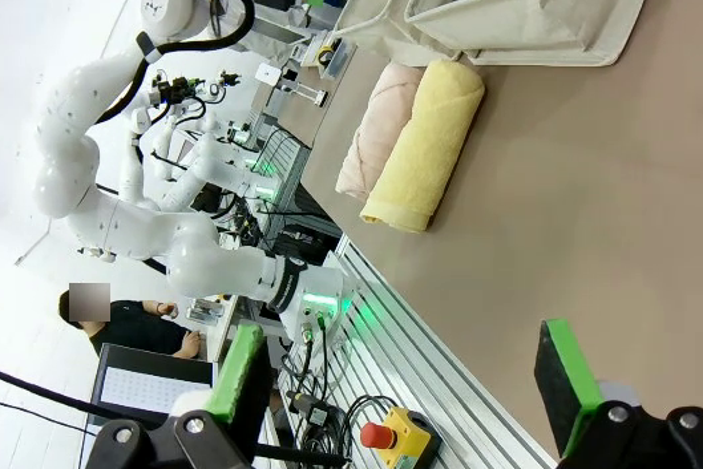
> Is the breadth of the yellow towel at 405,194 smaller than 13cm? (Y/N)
Y.
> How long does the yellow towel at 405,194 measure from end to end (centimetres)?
20.9cm.
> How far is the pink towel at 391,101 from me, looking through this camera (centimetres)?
69.6cm.
